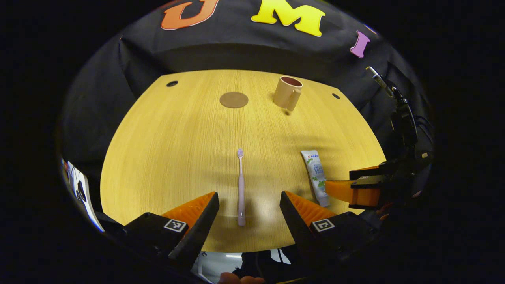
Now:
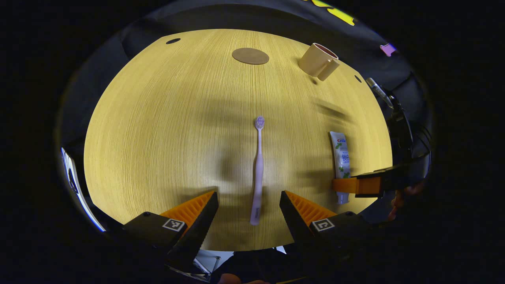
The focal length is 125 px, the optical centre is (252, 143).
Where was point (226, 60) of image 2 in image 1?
[215, 105]
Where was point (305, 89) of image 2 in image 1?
[278, 122]
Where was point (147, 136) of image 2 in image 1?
[163, 164]
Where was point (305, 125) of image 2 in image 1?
[277, 150]
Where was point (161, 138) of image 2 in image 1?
[173, 166]
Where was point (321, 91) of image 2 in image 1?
[292, 120]
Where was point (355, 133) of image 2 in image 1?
[331, 148]
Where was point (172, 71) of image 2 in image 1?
[176, 117]
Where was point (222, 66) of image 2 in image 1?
[212, 112]
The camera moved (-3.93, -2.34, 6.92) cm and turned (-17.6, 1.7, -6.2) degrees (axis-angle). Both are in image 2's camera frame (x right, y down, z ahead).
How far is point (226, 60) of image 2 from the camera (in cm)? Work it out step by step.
Same point in image 1: (215, 105)
Lens distortion: too large to triangulate
Depth ≈ 20.2 cm
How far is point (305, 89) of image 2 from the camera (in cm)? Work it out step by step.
Same point in image 1: (278, 122)
Lens distortion: too large to triangulate
Depth ≈ 21.9 cm
